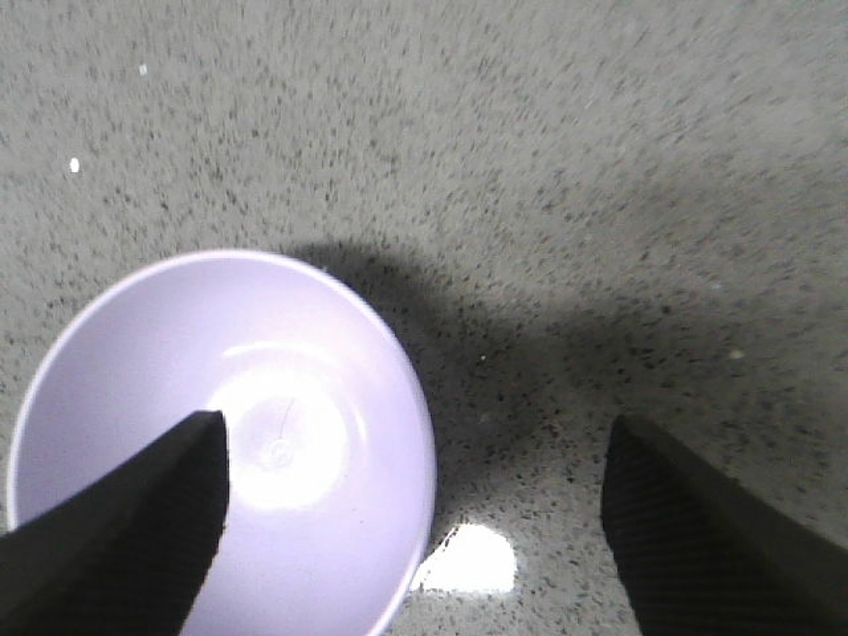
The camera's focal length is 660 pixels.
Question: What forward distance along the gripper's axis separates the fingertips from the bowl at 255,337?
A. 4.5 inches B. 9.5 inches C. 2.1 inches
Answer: A

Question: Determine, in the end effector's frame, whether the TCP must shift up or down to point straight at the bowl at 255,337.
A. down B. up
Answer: A

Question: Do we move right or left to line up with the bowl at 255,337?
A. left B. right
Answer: A

